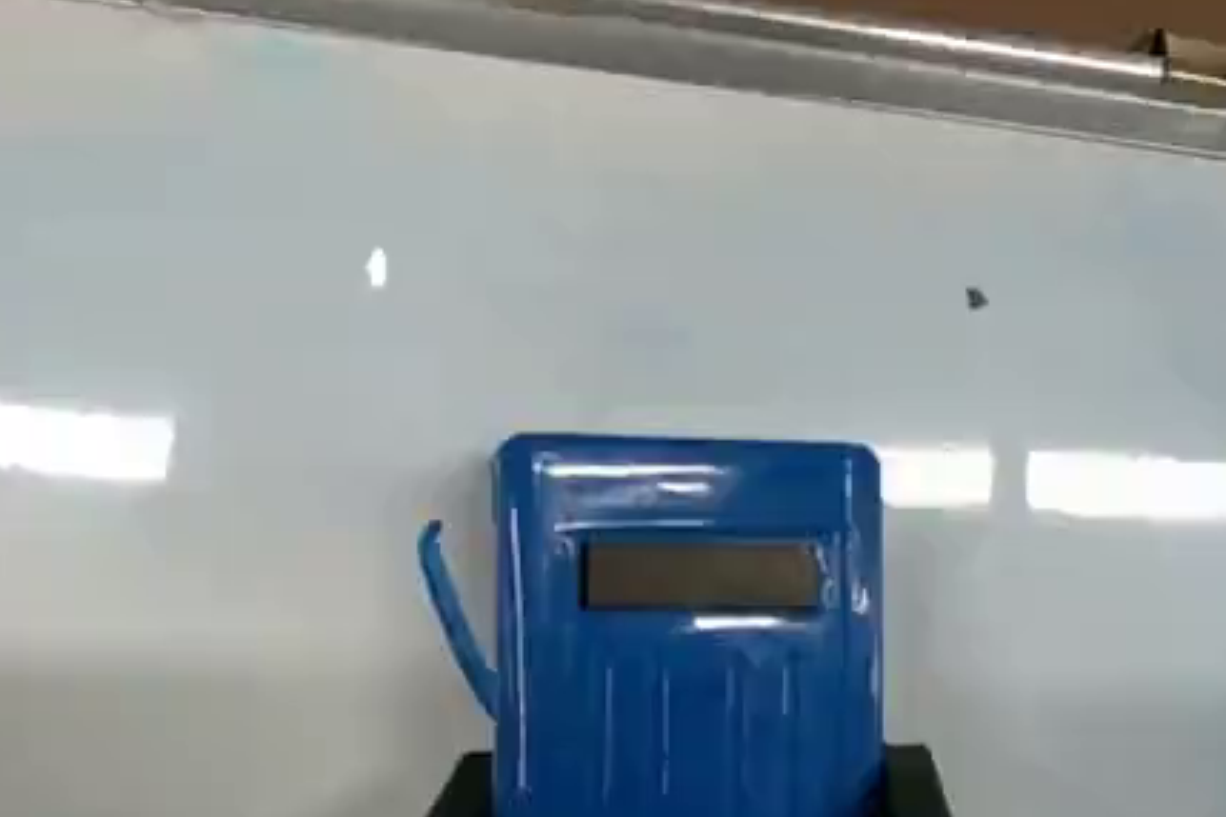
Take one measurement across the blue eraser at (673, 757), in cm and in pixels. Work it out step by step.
Real size ≈ 4.7 cm
Edge pixels: (495, 757), (881, 757)
Size in pixels = 881 - 495 = 386 px
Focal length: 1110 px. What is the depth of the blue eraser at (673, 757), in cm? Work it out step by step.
Depth = focal length × real size / size in pixels = 1110 × 4.7 / 386 = 13.5 cm
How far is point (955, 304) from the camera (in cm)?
18.7
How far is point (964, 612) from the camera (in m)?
0.18
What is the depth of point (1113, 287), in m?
0.19
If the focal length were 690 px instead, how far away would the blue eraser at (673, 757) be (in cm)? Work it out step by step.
Depth = focal length × real size / size in pixels = 690 × 4.7 / 386 = 8.4 cm
